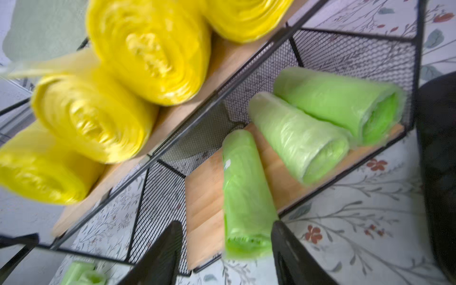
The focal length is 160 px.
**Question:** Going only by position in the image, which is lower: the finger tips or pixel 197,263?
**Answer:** Pixel 197,263

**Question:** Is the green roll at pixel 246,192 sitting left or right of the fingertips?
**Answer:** Right

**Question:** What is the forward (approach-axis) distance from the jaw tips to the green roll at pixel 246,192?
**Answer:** 5.7 cm

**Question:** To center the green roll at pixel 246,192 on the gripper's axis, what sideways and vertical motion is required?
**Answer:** Right by 2.0 cm / down by 2.7 cm

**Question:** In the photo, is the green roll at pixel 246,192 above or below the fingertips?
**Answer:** Above

